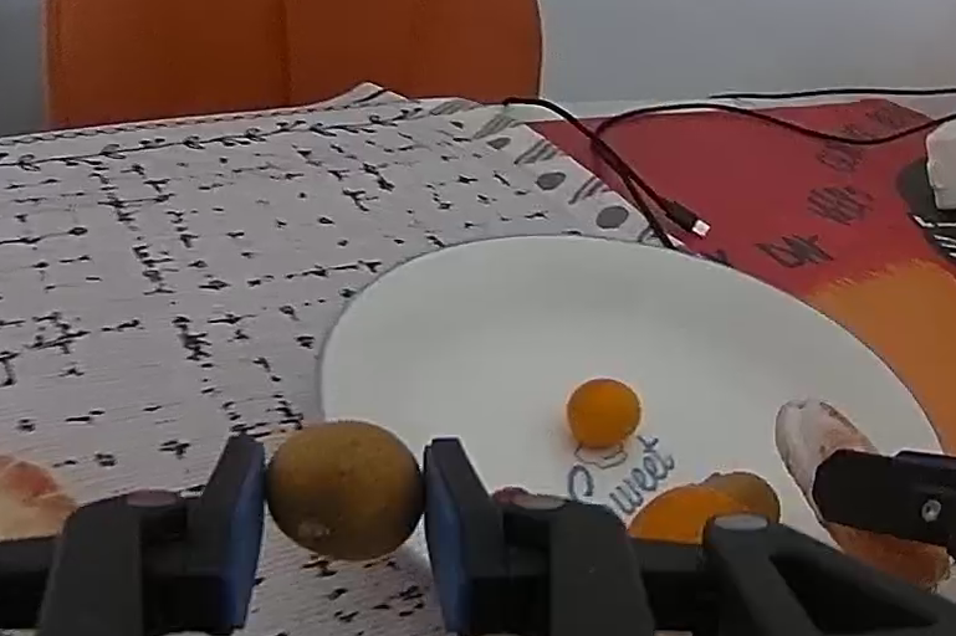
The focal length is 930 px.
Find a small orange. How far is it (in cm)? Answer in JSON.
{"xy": [603, 411], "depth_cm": 29.2}
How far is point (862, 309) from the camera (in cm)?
41.6
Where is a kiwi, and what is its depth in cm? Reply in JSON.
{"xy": [347, 496], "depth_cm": 13.0}
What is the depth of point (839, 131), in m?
0.659
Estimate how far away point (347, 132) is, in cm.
52.9
